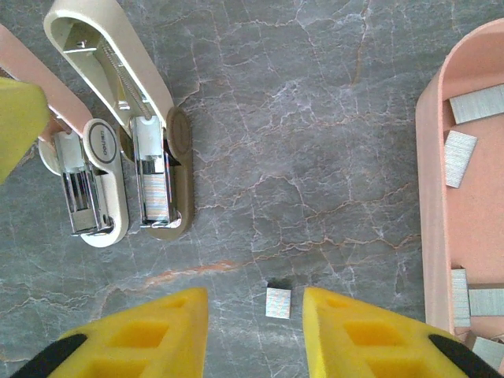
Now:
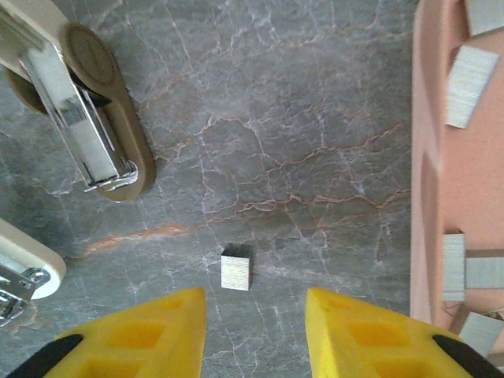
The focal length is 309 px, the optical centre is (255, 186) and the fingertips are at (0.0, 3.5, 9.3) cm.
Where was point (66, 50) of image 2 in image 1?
[168, 128]
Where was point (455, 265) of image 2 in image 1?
[460, 295]
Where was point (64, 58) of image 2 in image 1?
[164, 132]
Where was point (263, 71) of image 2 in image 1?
[304, 142]
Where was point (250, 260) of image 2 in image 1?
[290, 292]
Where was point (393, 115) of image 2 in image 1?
[403, 177]
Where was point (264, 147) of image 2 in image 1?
[304, 199]
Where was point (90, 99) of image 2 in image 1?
[168, 160]
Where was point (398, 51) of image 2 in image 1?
[405, 131]
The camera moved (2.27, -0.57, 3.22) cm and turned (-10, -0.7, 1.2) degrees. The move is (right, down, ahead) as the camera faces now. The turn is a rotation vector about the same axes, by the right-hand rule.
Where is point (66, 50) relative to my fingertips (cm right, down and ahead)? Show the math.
Same point in image 1: (168, 128)
Lens distortion: small
Without the rotation = (168, 128) rotated by (10, 0.7, -1.2) degrees = (166, 72)
Shift in x = 166 - 66 = 100 px
Pixels from centre = 166 - 255 = -89 px
Depth = (focal length * move right - pixels from centre * move ahead) / shift = (309 * 2.27 - (-89) * 3.22) / 100 = (701.43 - (-286.58)) / 100 = 988.01 / 100 = 9.9 cm
Right of the camera = (x - centre x) * depth / focal length = (66 - 255) * 9.9 / 309 = -6.1 cm
Down from the camera = (y - centre y) * depth / focal length = (50 - 186) * 9.9 / 309 = -4.4 cm
From the fingertips = (right, down, depth) - fingertips = (-6.1, -4.4, 9.9) - (0.0, 3.5, 9.3) = (-6.1, -7.9, 0.6) cm
Is that point where the fingertips would close? no
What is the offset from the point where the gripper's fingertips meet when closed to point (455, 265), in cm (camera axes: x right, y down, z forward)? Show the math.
Same point in image 1: (460, 295)
Lens distortion: small
Without the rotation = (460, 295) rotated by (10, 0.7, -1.2) degrees = (458, 234)
Shift in y = 234 - 265 = -31 px
Pixels from centre = 234 - 186 = 48 px
Depth = (focal length * move down - pixels from centre * move ahead) / shift = (309 * (-0.57) - 48 * 3.22) / (-31) = (-176.13 - 154.56) / (-31) = -330.69 / (-31) = 10.7 cm
Right of the camera = (x - centre x) * depth / focal length = (455 - 255) * 10.7 / 309 = 6.9 cm
Down from the camera = (y - centre y) * depth / focal length = (265 - 186) * 10.7 / 309 = 2.7 cm
From the fingertips = (right, down, depth) - fingertips = (6.9, 2.7, 10.7) - (0.0, 3.5, 9.3) = (6.9, -0.8, 1.4) cm
Is that point where the fingertips would close? no
